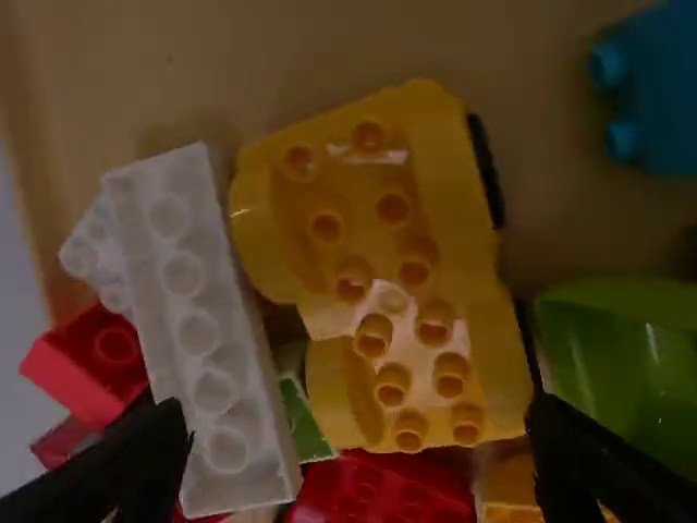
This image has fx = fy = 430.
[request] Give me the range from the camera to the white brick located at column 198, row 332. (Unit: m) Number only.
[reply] 0.116
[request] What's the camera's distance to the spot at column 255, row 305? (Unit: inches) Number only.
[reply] 4.6
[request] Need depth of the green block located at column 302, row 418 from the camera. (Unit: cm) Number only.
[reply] 11.7
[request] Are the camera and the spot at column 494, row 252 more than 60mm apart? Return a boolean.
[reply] True
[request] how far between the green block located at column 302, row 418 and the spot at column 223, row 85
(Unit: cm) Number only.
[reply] 9.4
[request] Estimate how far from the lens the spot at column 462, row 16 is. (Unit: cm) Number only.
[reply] 9.8
